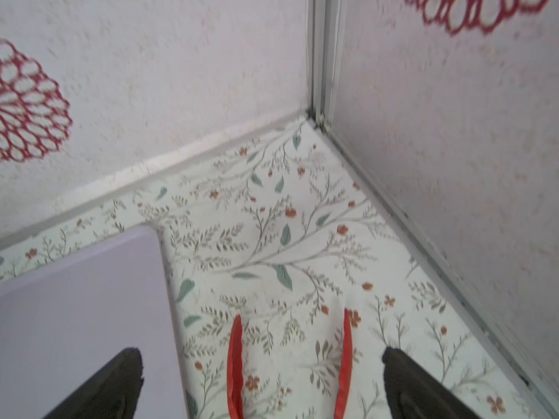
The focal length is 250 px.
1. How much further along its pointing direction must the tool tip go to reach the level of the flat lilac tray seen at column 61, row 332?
16.7 centimeters
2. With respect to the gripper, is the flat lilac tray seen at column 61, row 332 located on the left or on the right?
Left
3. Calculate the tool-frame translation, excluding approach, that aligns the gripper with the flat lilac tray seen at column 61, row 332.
Left 25.5 centimeters and down 17.7 centimeters
